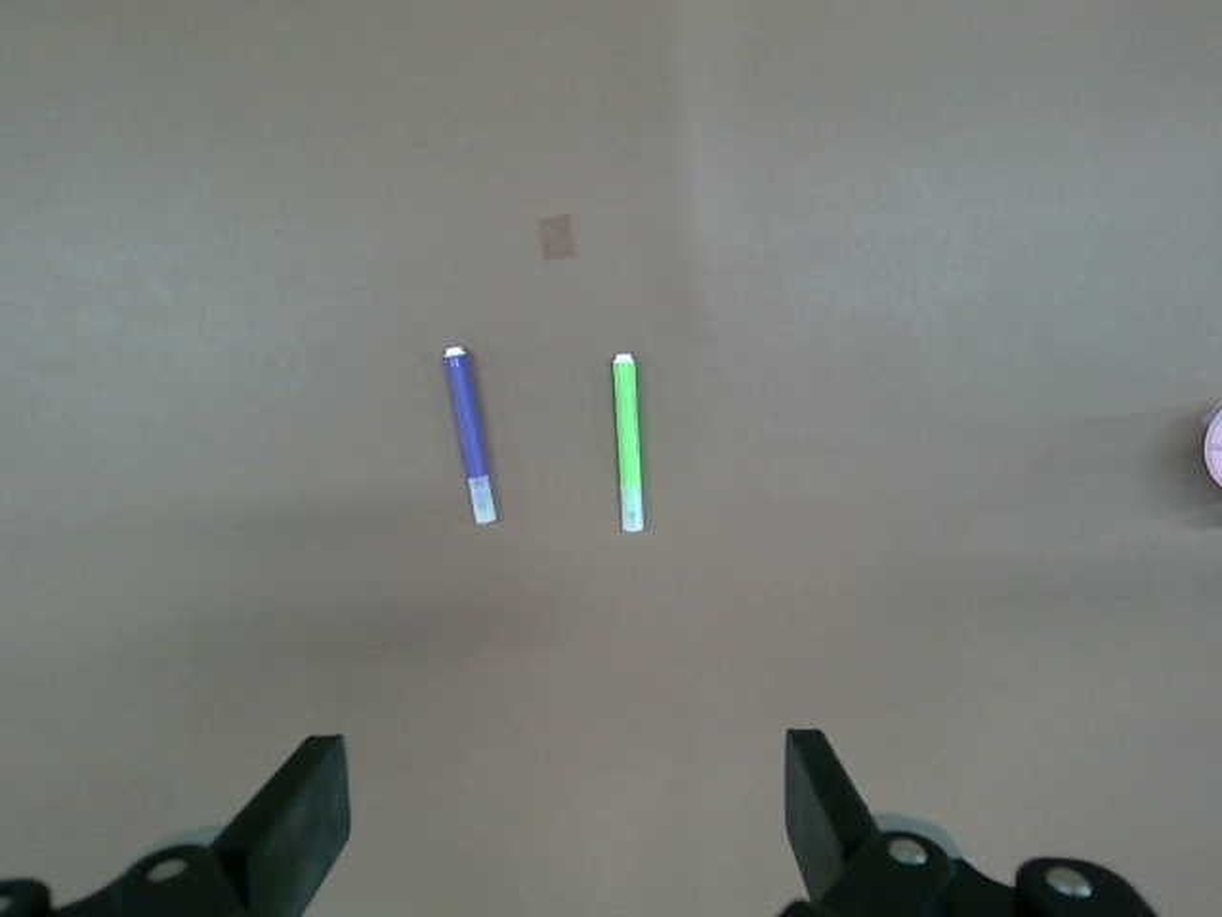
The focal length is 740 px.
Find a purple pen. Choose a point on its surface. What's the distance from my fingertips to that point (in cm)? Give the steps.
Where the fingertips would meet: at (570, 746), depth ~ 16.4 cm
Purple pen: at (455, 358), depth ~ 54.3 cm
Forward = object depth - fingertip depth = 54.3 - 16.4 = 37.9 cm
Right of the fingertips ~ -10.8 cm
Down from the fingertips ~ -14.2 cm
Total distance = sqrt(forward**2 + right**2 + down**2) = sqrt(37.9**2 + (-10.8)**2 + (-14.2)**2) = 41.9 cm
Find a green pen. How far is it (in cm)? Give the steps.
Pixel: (621, 367)
Opposite edges: (623, 354), (632, 531)
Apparent size = sqrt((632 - 623)**2 + (531 - 354)**2) = 177 px
Physical size ~ 13.4 cm
Depth = focal length * physical size / apparent size = 740 * 13.4 / 177 = 56.0 cm
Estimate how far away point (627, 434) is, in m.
0.551
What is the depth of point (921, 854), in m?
0.102
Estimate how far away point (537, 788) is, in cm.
59.7
